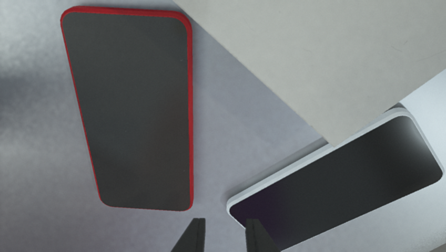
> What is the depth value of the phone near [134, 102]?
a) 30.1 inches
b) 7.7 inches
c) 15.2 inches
b) 7.7 inches
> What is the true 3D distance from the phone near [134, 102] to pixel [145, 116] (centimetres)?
1.1 centimetres.
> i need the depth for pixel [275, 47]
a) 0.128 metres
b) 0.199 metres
a) 0.128 metres
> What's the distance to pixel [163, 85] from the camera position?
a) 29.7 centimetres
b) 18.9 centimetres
b) 18.9 centimetres
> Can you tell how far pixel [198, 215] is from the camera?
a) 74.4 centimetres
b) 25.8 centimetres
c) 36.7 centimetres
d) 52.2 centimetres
b) 25.8 centimetres
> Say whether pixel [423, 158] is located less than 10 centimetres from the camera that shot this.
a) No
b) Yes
a) No
